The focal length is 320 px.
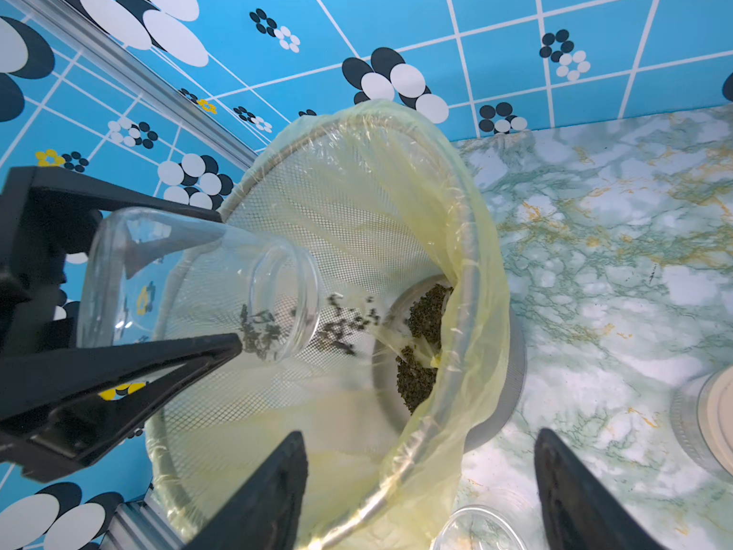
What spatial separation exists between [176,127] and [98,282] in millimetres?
699

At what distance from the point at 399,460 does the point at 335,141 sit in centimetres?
21.9

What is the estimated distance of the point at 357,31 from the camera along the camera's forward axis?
435 millimetres

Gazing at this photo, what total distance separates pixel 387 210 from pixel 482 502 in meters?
0.316

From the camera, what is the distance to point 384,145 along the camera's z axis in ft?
0.787

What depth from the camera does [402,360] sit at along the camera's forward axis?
444 mm

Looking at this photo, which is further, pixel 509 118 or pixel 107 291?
pixel 509 118

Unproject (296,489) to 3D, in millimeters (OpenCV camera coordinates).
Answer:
(-18, 55, 93)

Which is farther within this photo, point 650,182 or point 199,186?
point 199,186

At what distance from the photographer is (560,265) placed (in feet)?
1.231

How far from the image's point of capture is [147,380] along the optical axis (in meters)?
0.169

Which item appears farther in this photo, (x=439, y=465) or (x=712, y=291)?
(x=712, y=291)

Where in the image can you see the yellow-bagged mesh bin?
(475, 265)

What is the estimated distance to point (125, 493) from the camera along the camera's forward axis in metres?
0.734

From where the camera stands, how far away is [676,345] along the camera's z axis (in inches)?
11.34

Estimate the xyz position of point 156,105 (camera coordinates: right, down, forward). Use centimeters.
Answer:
(-41.9, -32.1, 70.5)

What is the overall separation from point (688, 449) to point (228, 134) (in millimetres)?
924

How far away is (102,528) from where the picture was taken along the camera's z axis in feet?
2.328

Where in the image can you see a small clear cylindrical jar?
(173, 265)
